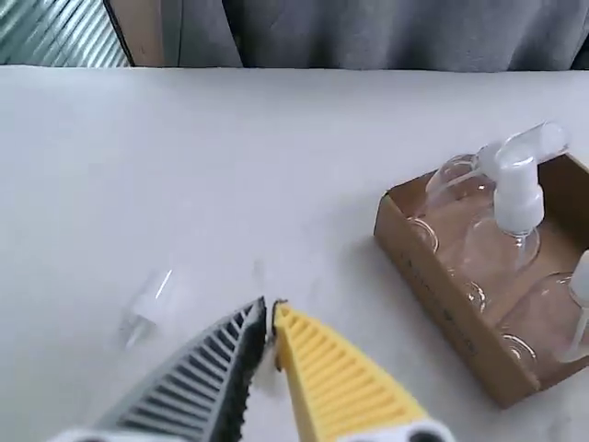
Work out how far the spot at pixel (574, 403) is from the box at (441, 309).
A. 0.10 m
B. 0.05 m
A. 0.10 m
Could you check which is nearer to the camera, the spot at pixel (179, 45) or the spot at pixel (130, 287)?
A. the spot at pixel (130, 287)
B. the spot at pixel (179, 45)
A. the spot at pixel (130, 287)
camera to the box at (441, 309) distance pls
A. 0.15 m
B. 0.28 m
B. 0.28 m
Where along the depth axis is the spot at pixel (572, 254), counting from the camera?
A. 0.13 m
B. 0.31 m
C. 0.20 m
B. 0.31 m
